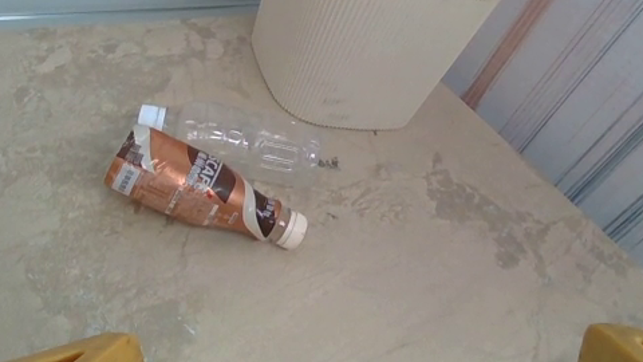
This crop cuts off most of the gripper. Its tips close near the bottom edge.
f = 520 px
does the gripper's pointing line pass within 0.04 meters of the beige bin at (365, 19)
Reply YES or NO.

YES

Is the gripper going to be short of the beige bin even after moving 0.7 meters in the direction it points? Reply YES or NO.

NO

